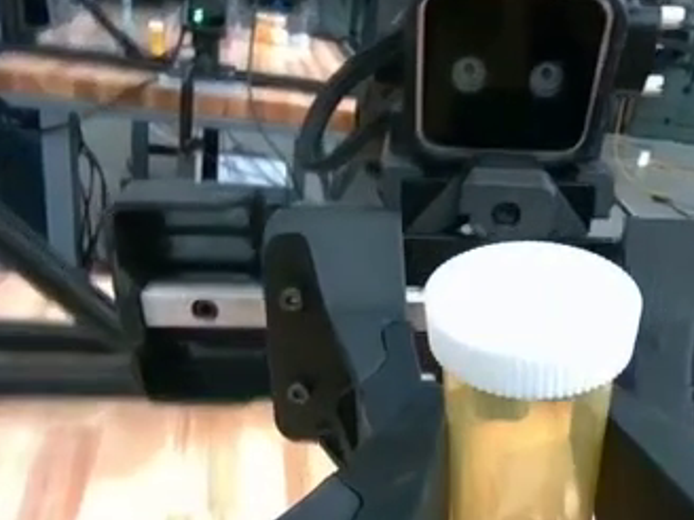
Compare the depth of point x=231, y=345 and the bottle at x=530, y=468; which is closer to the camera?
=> bottle at x=530, y=468
